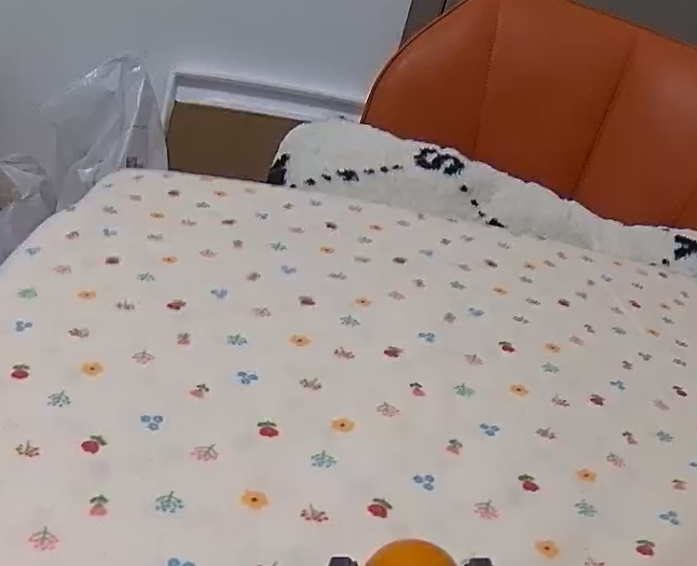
how far away is the point at (156, 451) from the tablecloth seen at (331, 366) -> 82 mm
Which is the more distant of the tablecloth seen at (331, 366) and the point at (271, 243)? -> The point at (271, 243)
Can you measure the point at (601, 128) to the point at (300, 349)? -> 617 mm
At what distance from the camera does the point at (601, 128) appear? -> 760 mm
With the point at (567, 561) as zero, what's the depth of the point at (587, 117)? -> 566 mm
